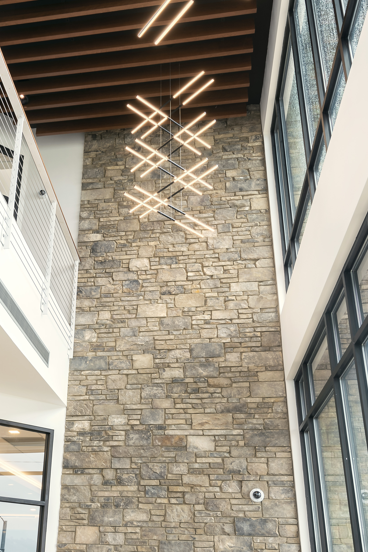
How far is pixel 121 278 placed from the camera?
8834 millimetres

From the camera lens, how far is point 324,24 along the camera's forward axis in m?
5.75

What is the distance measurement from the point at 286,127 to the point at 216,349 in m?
2.83

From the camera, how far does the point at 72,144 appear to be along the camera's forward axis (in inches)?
392

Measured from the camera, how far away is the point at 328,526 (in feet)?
21.1

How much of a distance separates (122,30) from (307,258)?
4108 mm

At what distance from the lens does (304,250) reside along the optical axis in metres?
6.29

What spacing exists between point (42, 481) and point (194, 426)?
1959mm

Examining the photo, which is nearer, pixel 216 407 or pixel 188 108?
pixel 216 407

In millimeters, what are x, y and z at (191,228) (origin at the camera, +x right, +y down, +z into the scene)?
(68, -633, 8905)

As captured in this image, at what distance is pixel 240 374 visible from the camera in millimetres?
8062

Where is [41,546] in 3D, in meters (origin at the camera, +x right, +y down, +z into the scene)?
(-1.67, 3.16, 7.14)

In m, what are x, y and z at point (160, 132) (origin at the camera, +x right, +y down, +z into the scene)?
(-0.38, -2.12, 9.71)

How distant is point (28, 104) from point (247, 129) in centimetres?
323

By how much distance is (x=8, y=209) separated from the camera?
5531 mm

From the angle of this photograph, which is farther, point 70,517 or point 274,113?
point 274,113

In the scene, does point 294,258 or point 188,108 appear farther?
point 188,108

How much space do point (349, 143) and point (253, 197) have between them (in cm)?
475

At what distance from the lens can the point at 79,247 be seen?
9141 millimetres

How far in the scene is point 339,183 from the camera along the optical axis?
4789mm

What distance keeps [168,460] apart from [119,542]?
3.63 ft
